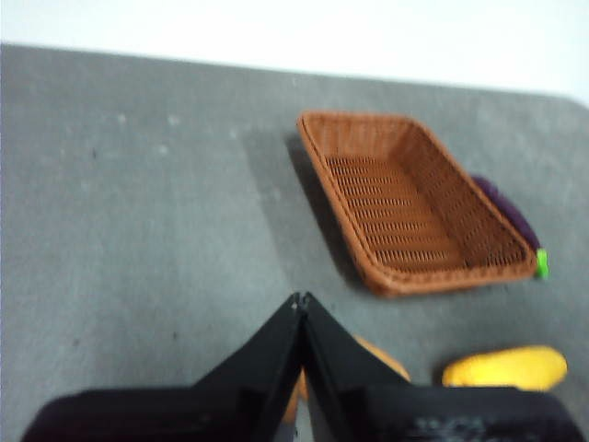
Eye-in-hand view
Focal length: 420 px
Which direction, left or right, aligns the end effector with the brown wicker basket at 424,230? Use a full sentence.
Relative to my fingers, the brown wicker basket at 424,230 is on my right.

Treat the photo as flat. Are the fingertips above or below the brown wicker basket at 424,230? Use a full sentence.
In the photo, the fingertips are below the brown wicker basket at 424,230.

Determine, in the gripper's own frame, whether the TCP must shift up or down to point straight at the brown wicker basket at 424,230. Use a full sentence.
For pointing at the brown wicker basket at 424,230, the required vertical shift in gripper coordinates is down.

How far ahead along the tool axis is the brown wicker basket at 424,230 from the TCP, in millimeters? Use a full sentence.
The approach-axis offset between the TCP and the brown wicker basket at 424,230 is 364 mm.

